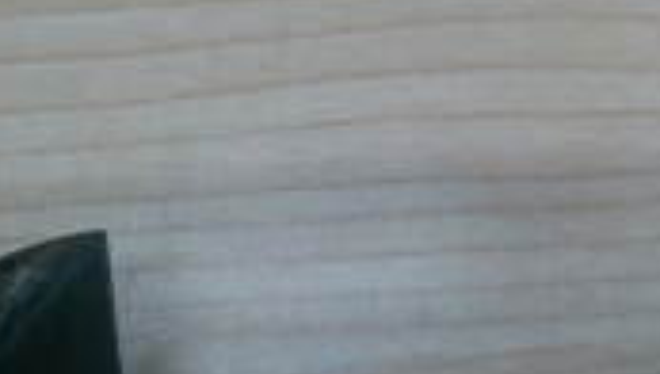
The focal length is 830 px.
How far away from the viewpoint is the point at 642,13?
124 mm

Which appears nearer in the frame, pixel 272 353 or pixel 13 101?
pixel 272 353

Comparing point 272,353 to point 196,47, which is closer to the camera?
point 272,353

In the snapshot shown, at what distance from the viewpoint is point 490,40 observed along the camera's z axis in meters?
0.123

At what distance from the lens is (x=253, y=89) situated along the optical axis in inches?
4.75

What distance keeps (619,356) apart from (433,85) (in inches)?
1.82

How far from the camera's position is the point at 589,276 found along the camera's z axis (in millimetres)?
103

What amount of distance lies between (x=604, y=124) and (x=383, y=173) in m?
0.032

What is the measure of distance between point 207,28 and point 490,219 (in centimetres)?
5.2

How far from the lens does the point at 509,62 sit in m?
0.121

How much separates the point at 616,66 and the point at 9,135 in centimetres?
8.7

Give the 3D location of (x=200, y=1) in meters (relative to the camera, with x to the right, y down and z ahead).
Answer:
(-0.019, -0.028, 0.129)

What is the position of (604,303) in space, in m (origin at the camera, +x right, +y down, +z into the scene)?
(0.035, 0.015, 0.101)

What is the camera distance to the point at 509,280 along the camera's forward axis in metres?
0.103

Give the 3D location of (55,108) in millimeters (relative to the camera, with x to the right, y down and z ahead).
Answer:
(-38, -11, 121)

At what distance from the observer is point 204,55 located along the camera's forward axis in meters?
0.124

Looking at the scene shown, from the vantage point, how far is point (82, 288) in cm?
8.1

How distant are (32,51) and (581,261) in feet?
0.276

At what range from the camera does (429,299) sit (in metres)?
0.103

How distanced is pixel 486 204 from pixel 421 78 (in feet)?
0.073
